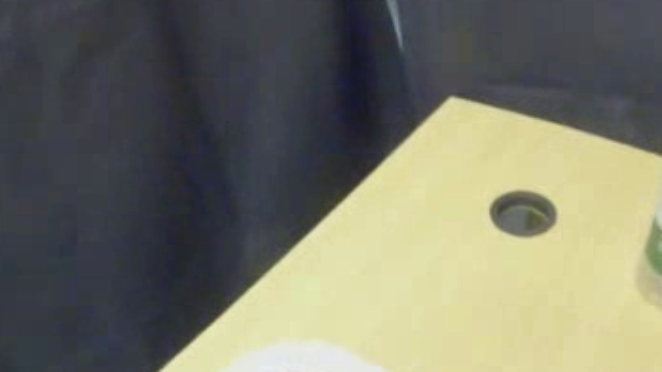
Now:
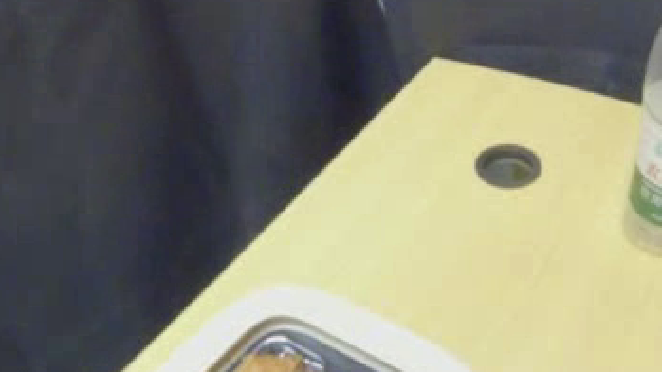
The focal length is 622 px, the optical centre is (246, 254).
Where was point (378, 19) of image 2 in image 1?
[395, 53]
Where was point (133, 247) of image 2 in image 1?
[134, 274]
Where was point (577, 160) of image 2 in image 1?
[593, 210]
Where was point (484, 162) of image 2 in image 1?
[498, 208]
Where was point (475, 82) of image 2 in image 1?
[492, 125]
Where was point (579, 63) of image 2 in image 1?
[598, 108]
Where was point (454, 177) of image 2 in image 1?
[467, 223]
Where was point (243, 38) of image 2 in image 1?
[259, 66]
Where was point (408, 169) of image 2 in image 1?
[420, 214]
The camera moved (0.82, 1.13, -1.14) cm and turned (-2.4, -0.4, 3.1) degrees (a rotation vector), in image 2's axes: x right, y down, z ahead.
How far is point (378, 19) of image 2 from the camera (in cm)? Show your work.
In image 1: (395, 53)
Lens distortion: too large to triangulate
Depth by eye ≈ 66.2 cm
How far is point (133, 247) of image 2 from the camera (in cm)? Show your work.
In image 1: (134, 274)
Lens distortion: small
Corrected for the turn = (134, 274) rotated by (2.4, 0.4, -3.1) degrees = (139, 254)
Parallax in y = 254 − 247 = 7 px, too small to triangulate
Depth by eye ≈ 63.9 cm
